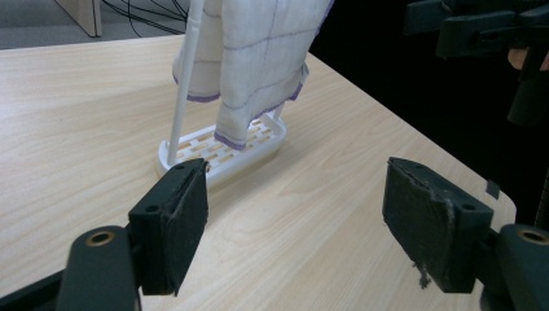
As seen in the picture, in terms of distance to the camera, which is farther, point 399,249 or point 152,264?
point 399,249

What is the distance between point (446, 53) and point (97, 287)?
0.796 feet

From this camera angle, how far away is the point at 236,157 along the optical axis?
11.74 inches

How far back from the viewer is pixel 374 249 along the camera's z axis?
1.008 feet

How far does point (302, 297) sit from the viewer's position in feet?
0.800

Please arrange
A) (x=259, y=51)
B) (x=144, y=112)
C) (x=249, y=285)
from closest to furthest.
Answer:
(x=259, y=51) < (x=249, y=285) < (x=144, y=112)

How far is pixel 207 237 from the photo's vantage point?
0.828 ft

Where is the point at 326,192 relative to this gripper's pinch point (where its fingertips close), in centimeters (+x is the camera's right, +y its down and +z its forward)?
(5.4, 3.7, 22.9)

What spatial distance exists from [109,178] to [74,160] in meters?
0.037

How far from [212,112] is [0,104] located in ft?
0.697

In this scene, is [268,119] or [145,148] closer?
[145,148]

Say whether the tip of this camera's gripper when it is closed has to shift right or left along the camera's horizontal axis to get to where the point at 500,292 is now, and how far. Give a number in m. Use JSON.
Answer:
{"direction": "right", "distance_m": 0.037}

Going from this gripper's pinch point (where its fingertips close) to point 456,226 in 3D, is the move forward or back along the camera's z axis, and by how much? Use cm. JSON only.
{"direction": "back", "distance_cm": 5.0}

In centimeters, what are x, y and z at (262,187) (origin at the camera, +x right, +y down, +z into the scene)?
(-1.4, 3.5, 31.5)

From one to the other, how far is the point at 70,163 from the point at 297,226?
22.4 cm

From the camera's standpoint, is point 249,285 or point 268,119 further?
point 268,119

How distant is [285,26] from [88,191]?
21.8 centimetres

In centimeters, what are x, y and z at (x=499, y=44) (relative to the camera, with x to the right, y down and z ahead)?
(15.9, -7.9, 19.7)

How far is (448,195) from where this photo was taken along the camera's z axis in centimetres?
6.7

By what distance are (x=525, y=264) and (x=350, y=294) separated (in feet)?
0.782

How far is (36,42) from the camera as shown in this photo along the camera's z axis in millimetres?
1283

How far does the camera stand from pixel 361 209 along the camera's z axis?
1.127ft

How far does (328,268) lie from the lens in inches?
10.68

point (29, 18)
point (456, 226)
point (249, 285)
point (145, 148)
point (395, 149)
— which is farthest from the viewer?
point (29, 18)

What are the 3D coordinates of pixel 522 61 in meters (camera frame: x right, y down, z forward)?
(0.186, -0.071, 0.209)

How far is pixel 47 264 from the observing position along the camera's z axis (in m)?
0.198

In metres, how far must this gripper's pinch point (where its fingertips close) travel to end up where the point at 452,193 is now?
0.057
